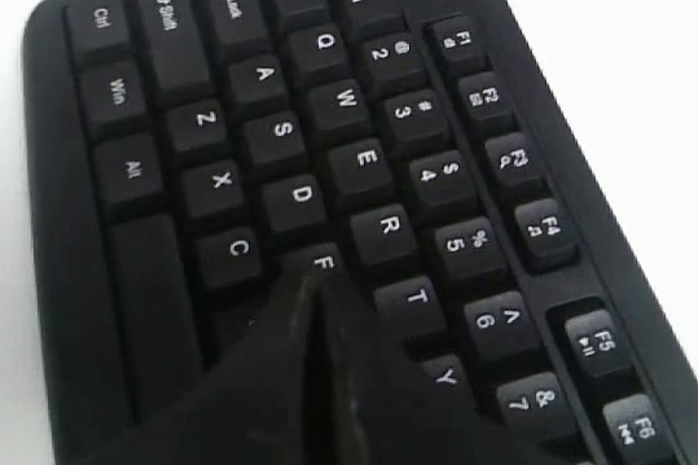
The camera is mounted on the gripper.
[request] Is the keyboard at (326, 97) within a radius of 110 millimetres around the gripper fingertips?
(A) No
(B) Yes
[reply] (B) Yes
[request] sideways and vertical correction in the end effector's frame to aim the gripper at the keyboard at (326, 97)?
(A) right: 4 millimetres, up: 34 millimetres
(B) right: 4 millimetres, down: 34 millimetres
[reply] (A) right: 4 millimetres, up: 34 millimetres
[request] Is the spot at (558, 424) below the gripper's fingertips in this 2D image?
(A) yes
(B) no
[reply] (A) yes
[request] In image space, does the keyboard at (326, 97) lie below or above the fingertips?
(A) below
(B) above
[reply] (B) above
